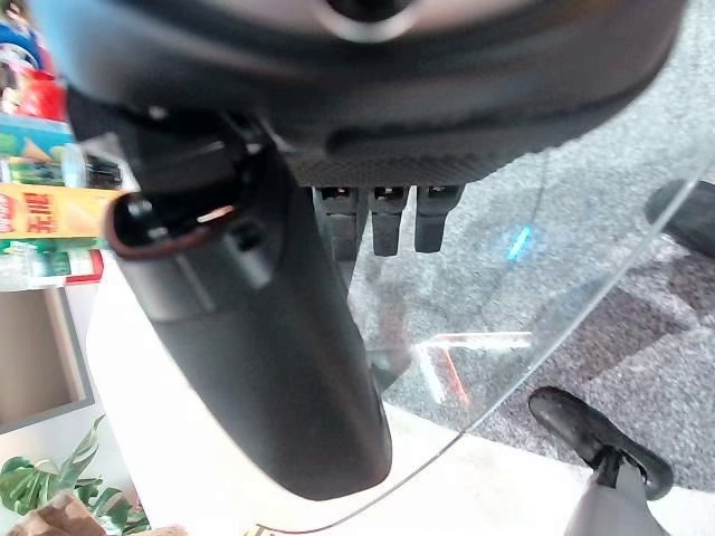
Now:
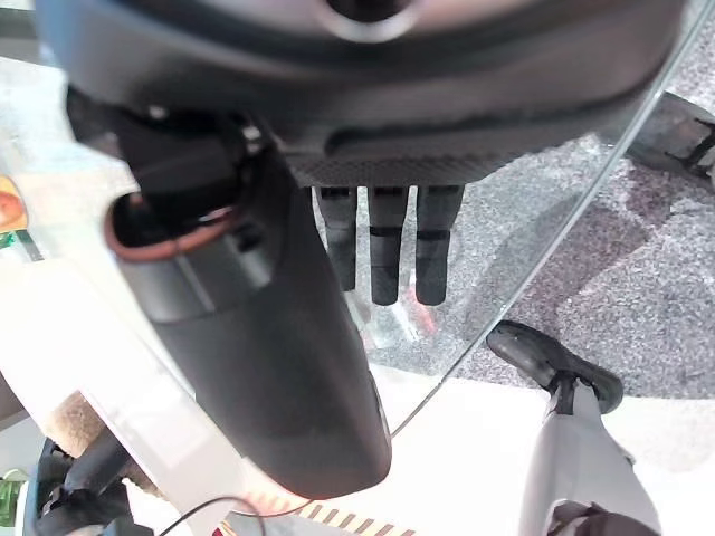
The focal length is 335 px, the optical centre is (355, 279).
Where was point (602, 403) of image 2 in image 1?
[649, 488]
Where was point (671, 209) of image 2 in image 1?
out of view
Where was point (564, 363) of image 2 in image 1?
[611, 439]
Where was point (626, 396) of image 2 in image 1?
[675, 486]
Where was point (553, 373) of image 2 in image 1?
[598, 447]
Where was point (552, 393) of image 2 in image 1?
[595, 468]
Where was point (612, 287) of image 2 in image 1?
[665, 367]
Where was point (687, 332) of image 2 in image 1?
out of view
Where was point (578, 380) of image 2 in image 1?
[624, 458]
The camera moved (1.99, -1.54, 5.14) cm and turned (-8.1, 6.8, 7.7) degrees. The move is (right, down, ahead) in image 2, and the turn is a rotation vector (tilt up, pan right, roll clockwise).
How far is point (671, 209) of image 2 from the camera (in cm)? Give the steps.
Match in image 1: out of view, so can't triangulate
Depth ≈ 46.9 cm
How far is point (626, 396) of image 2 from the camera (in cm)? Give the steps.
Match in image 1: (675, 486)
Lens distortion: too large to triangulate
Depth ≈ 56.6 cm
